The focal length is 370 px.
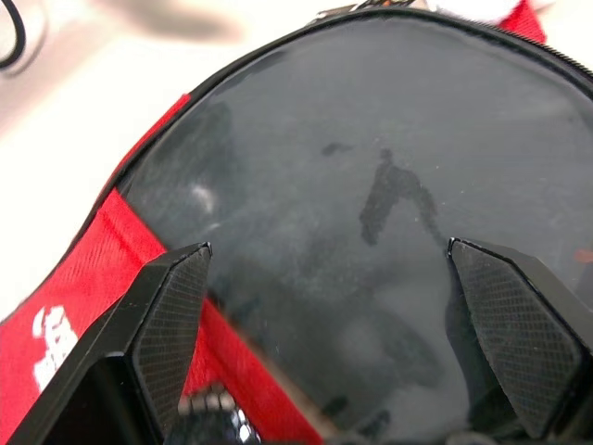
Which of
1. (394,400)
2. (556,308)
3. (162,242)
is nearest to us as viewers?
(556,308)

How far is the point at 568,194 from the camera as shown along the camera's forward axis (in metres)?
0.112

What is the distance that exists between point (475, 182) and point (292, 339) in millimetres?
74

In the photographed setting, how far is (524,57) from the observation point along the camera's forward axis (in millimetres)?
137

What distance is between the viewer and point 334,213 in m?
0.117

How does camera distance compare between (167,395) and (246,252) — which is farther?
(246,252)

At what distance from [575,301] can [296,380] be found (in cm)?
6.8

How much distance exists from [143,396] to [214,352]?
4.5 centimetres

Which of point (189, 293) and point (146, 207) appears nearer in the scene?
point (189, 293)

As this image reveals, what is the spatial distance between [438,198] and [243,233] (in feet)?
0.203

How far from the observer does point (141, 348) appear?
0.204 feet

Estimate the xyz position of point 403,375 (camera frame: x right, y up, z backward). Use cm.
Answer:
(2.8, -3.8, -9.1)

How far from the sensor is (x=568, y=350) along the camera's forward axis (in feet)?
0.199

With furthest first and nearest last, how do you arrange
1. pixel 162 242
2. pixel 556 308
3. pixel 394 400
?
1. pixel 162 242
2. pixel 394 400
3. pixel 556 308

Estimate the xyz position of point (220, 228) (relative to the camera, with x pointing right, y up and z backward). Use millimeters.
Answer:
(-23, -2, -118)

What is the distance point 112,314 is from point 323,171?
0.080 m

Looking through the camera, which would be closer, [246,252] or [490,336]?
[490,336]

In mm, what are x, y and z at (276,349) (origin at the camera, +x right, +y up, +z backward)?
(-4, -36, -103)

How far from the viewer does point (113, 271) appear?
0.126 metres

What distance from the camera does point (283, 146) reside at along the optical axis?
0.423 feet

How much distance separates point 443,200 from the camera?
0.113 metres

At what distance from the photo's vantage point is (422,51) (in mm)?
145

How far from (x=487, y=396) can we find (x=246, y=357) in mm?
62
